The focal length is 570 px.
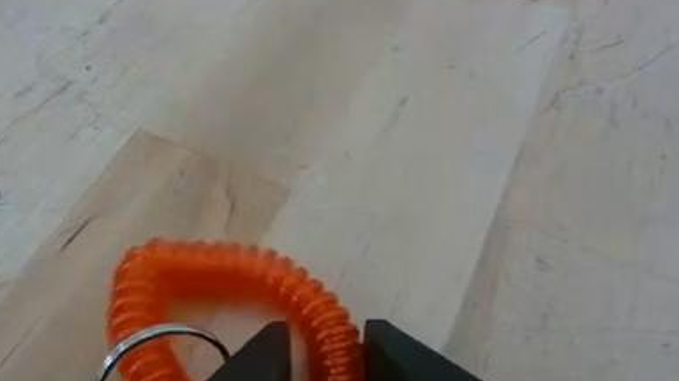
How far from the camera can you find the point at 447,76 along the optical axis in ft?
0.429

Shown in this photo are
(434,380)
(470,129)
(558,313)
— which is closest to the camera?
(434,380)

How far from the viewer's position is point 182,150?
4.55 inches

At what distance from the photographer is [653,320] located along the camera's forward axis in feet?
0.331

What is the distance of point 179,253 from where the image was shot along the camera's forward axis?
99 millimetres

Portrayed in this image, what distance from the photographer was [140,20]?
5.43 inches

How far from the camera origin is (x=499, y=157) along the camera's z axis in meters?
0.119

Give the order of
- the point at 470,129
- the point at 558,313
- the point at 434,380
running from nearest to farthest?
the point at 434,380 → the point at 558,313 → the point at 470,129

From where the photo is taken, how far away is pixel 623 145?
122 mm

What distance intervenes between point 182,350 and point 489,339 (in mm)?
52

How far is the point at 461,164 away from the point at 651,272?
38 mm

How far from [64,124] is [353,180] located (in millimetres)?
63

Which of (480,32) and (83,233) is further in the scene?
(480,32)

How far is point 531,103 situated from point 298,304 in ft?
0.222

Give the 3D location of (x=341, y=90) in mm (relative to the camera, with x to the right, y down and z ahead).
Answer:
(0, -21, 127)

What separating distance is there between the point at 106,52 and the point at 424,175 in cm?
7.8

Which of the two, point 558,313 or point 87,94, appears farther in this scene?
point 87,94

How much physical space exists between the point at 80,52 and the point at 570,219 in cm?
11.2

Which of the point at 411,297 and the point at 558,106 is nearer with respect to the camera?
the point at 411,297

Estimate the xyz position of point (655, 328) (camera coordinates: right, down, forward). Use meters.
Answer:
(0.053, 0.023, 0.100)

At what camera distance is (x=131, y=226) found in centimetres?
10.5

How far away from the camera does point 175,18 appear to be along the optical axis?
0.138 metres

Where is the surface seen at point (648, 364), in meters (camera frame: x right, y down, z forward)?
(0.050, 0.028, 0.096)
